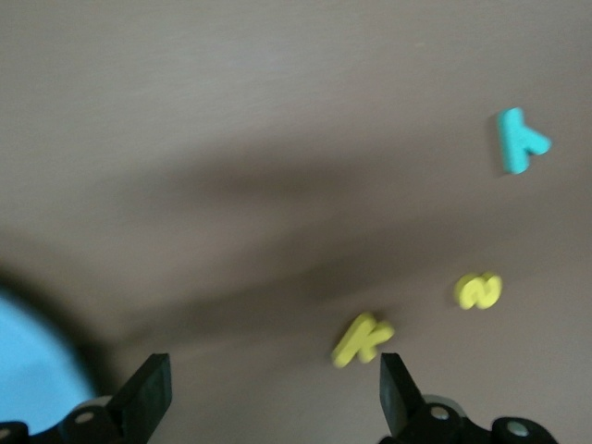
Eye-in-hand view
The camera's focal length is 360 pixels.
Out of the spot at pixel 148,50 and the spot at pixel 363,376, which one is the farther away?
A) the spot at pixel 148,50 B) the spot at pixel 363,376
B) the spot at pixel 363,376

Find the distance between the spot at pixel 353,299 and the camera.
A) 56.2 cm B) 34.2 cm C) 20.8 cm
C) 20.8 cm

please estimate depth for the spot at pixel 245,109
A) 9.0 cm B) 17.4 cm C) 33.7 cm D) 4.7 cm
B) 17.4 cm

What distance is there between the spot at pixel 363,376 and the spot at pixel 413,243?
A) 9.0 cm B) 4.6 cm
A) 9.0 cm

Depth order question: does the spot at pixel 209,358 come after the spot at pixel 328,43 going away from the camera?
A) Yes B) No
A) Yes

